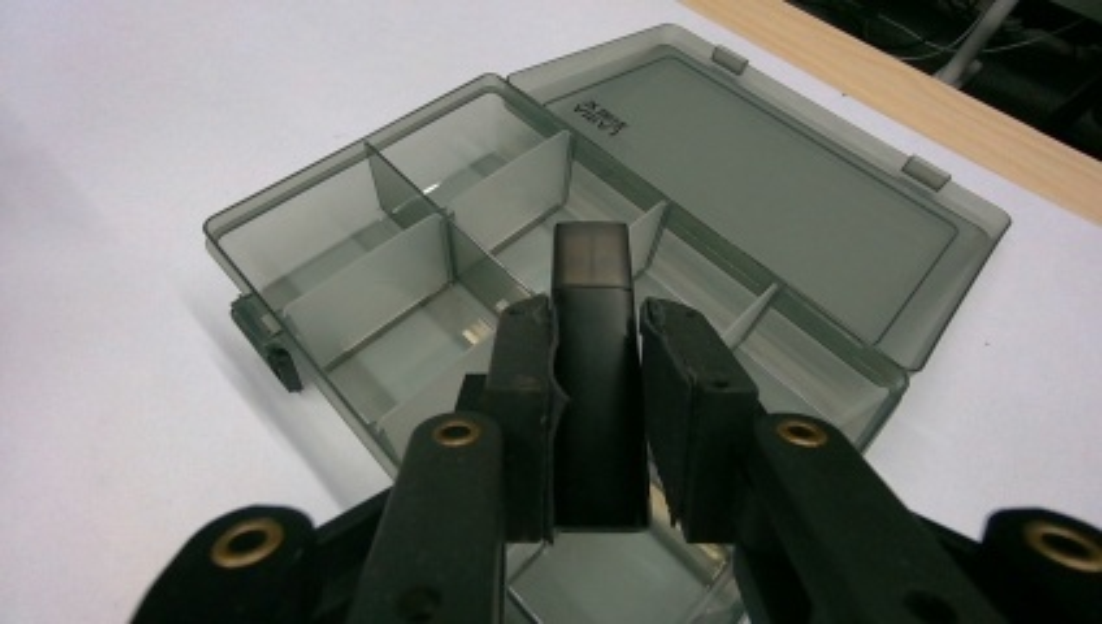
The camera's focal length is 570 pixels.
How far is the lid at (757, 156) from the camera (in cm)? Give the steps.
True size ~ 20.7 cm
Opposite edges: (596, 47), (963, 297)
Apparent size = sqrt((963 - 596)**2 + (297 - 47)**2) = 444 px
Depth = focal length * true size / apparent size = 570 * 20.7 / 444 = 26.6 cm
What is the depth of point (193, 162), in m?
0.256
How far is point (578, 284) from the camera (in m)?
0.093
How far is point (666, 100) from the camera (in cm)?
29.2
